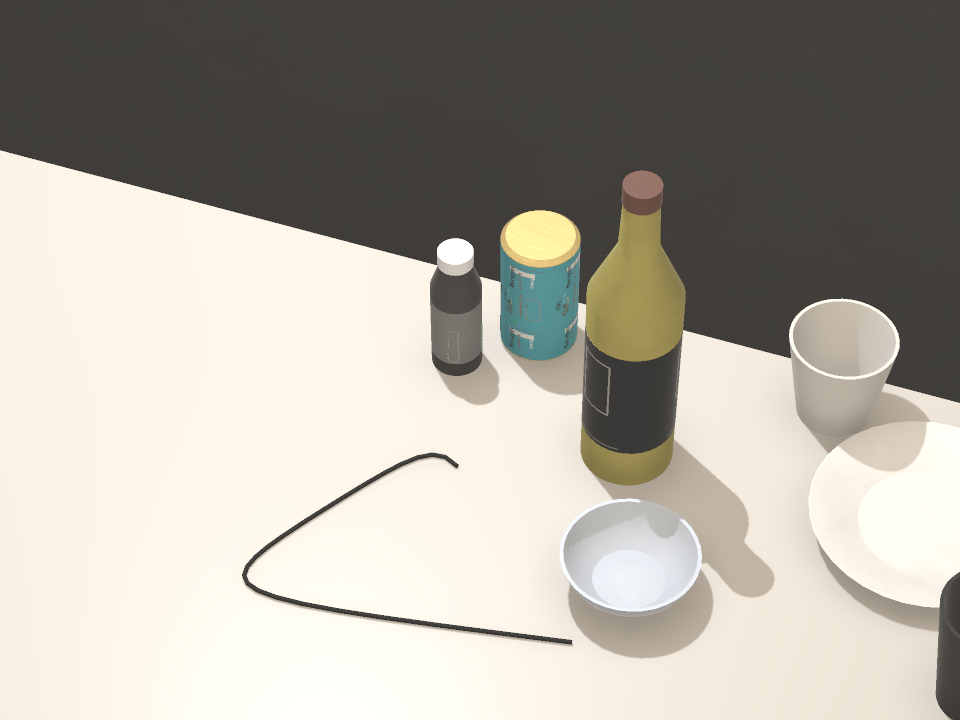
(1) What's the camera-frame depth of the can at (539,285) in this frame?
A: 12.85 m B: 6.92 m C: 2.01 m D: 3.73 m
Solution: C: 2.01 m
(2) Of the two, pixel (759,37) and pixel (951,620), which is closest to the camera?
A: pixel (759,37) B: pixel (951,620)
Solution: B: pixel (951,620)
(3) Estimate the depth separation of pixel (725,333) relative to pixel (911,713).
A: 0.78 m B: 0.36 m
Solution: A: 0.78 m
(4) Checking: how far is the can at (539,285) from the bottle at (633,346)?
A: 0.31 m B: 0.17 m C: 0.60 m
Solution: B: 0.17 m
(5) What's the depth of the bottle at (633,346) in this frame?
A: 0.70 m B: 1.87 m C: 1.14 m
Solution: B: 1.87 m
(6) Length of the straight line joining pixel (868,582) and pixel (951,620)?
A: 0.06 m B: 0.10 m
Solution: B: 0.10 m
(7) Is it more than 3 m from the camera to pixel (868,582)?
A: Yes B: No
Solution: B: No
